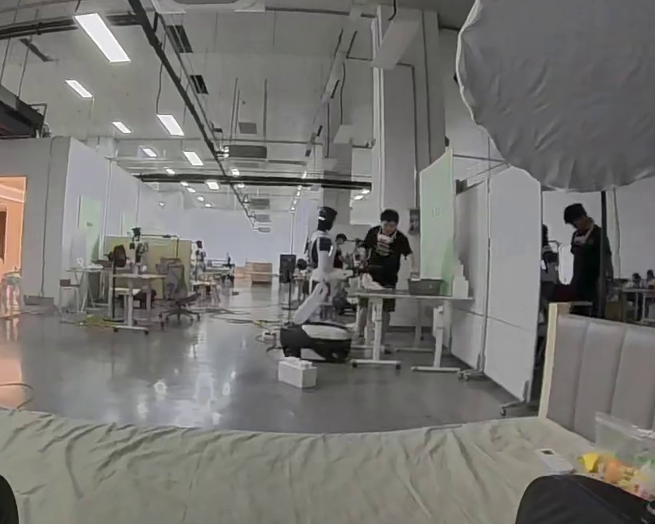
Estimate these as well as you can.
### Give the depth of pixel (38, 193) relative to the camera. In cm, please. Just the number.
617.7

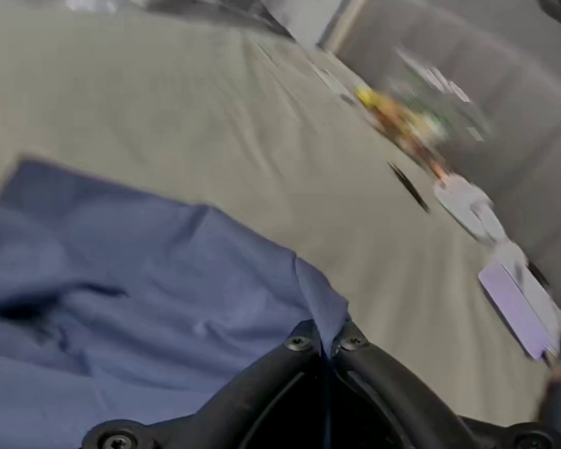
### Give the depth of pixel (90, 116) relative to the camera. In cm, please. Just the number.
29.4

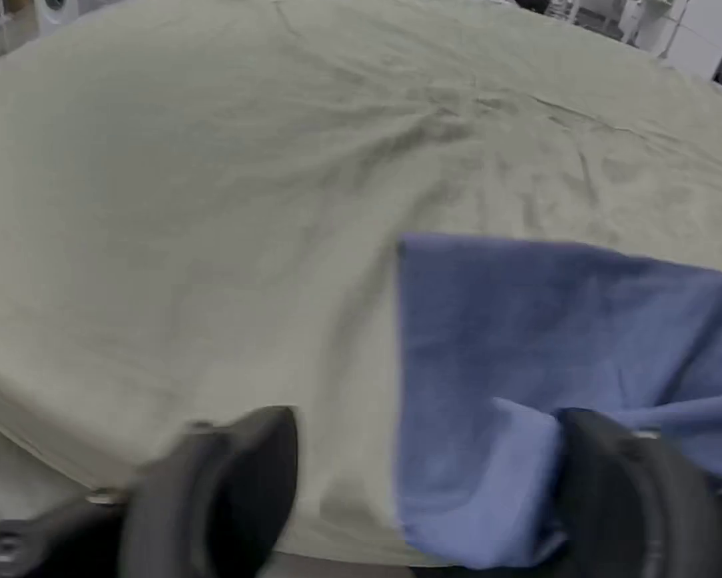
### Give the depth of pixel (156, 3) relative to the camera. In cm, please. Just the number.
56.5

